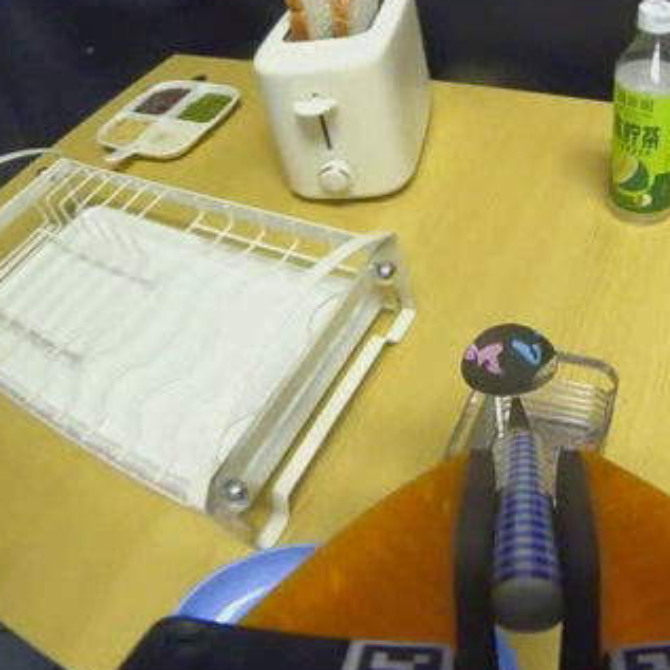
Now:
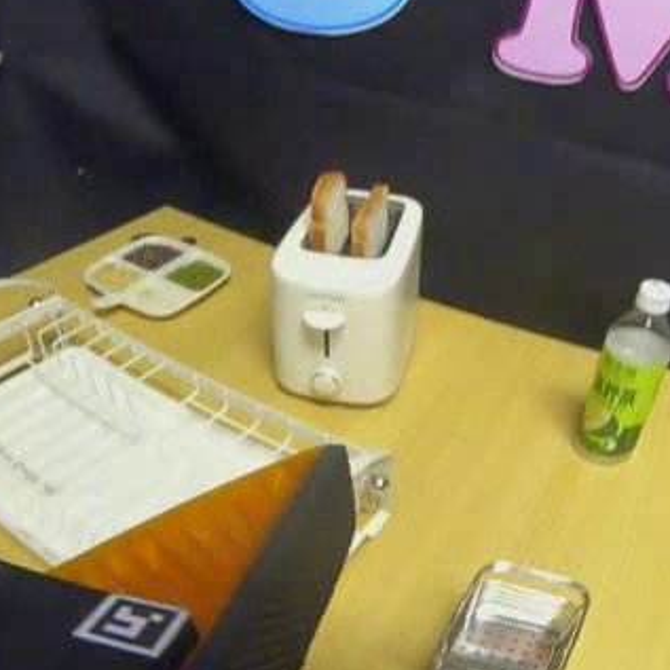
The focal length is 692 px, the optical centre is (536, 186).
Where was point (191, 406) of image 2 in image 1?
[198, 232]
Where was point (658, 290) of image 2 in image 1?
[660, 8]
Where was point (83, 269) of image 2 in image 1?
[96, 132]
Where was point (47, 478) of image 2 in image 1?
[73, 348]
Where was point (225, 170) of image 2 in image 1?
[221, 3]
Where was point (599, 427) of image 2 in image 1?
[629, 179]
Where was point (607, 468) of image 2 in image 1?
[648, 227]
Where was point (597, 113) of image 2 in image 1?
out of view
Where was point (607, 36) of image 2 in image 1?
out of view
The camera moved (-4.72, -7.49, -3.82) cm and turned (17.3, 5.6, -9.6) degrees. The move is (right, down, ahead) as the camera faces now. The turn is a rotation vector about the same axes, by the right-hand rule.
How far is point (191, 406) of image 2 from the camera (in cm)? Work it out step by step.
Same point in image 1: (198, 232)
Lens distortion: too large to triangulate
Estimated depth ≈ 55.0 cm
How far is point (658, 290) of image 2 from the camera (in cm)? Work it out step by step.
Same point in image 1: (660, 8)
Lens distortion: too large to triangulate
Estimated depth ≈ 55.3 cm
